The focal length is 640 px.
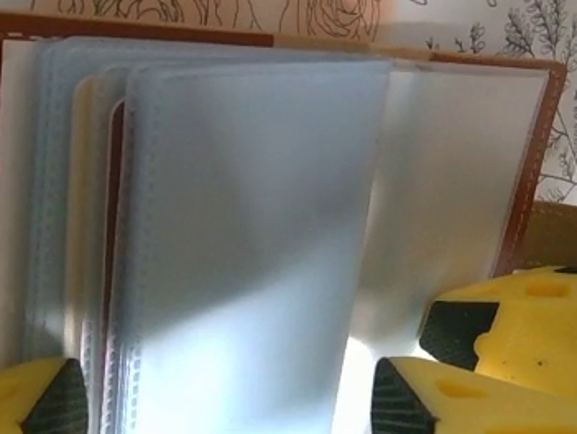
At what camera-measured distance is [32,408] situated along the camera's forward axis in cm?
7.3

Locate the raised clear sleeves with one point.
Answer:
(230, 250)

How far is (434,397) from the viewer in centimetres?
8.0

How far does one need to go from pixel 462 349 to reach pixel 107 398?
10.3cm

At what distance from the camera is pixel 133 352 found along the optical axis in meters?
0.093

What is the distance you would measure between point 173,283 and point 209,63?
3.2cm

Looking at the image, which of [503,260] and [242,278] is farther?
[503,260]

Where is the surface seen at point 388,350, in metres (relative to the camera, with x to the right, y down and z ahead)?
(0.024, 0.033, 0.166)

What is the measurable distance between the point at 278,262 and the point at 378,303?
5.3 centimetres

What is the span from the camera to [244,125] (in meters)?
0.093

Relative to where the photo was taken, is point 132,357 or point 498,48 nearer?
point 132,357

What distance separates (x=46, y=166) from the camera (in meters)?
0.081

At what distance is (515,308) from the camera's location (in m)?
0.164

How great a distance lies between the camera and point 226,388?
0.110 meters

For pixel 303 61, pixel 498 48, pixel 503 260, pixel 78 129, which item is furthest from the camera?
pixel 503 260

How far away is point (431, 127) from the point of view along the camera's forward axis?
0.473ft

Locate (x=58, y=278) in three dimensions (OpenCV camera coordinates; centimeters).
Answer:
(-3.2, 0.9, 8.8)
